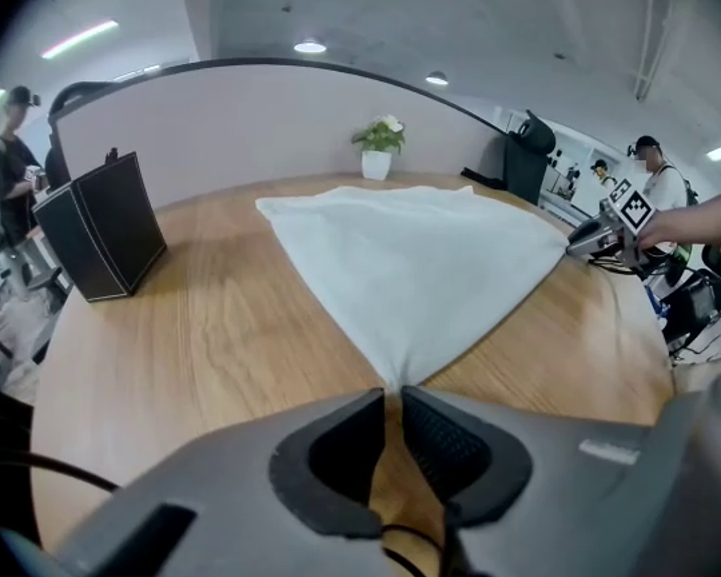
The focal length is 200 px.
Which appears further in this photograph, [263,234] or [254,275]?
[263,234]

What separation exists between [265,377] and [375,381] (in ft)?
0.22

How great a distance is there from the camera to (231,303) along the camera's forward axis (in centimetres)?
15.3

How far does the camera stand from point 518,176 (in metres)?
0.72

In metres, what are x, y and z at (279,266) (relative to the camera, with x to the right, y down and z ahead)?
(-0.078, -0.021, 0.190)

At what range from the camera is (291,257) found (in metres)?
0.20

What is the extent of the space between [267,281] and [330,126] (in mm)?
413

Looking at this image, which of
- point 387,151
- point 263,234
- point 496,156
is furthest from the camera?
point 496,156

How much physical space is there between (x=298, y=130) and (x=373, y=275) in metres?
0.40

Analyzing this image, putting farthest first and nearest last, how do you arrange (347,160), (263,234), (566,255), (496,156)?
1. (496,156)
2. (347,160)
3. (566,255)
4. (263,234)

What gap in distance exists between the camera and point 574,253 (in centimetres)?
26.8

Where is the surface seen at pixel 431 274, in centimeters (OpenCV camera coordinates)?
(6.9, -1.4, 18.6)

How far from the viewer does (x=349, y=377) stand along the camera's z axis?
0.12m

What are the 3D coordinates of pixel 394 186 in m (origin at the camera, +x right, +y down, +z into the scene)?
(0.072, -0.232, 0.423)

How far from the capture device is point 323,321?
5.83 inches

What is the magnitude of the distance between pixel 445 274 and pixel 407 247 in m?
0.05

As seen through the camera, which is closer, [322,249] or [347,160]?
[322,249]

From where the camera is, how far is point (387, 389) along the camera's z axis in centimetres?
12.2

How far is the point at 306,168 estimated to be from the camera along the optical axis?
0.43 metres

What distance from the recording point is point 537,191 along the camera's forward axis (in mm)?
833

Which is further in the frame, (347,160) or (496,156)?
(496,156)

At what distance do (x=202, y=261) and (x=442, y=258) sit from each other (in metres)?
0.26

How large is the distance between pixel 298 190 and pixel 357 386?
0.36 m
